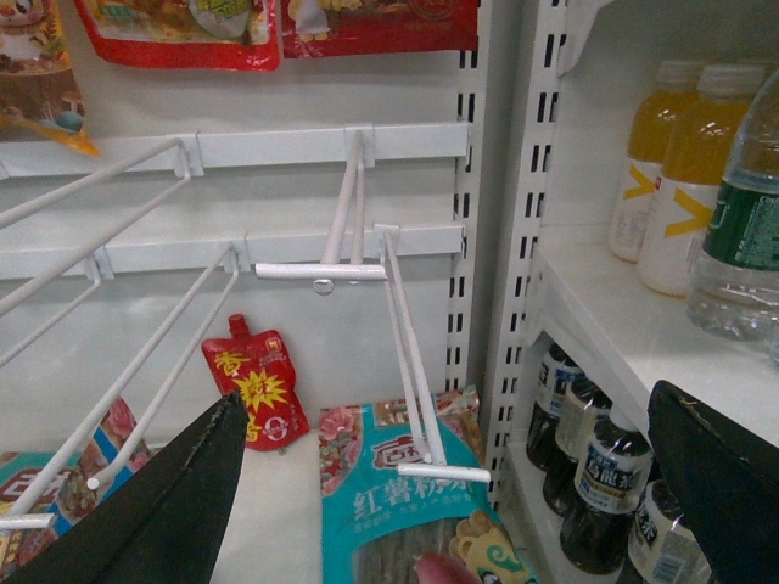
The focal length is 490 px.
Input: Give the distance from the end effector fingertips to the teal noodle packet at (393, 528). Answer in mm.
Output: 405 millimeters, roughly.
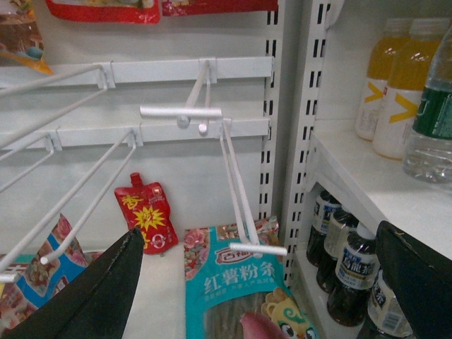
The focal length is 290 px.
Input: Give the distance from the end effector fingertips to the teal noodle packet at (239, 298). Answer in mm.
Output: 383 millimeters, roughly.
